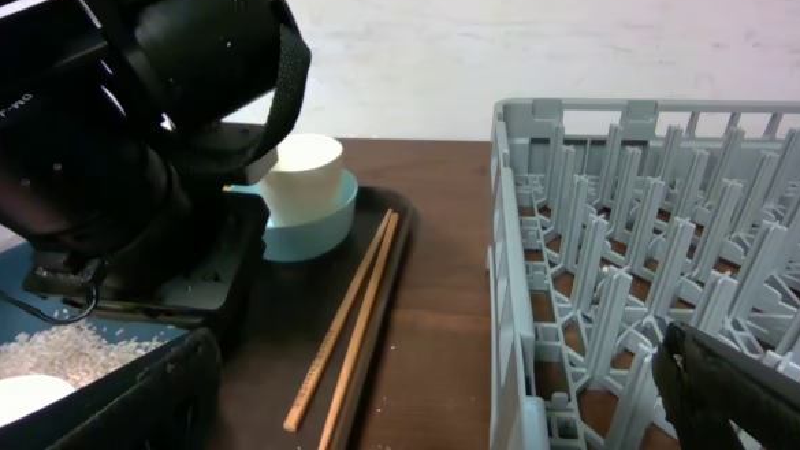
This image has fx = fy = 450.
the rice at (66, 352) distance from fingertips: 12.9in.
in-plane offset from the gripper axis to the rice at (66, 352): 9.8in to the left and 5.7in down.
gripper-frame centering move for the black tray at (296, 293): 4.3in to the left and 5.5in down.
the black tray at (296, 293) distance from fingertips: 11.0in.
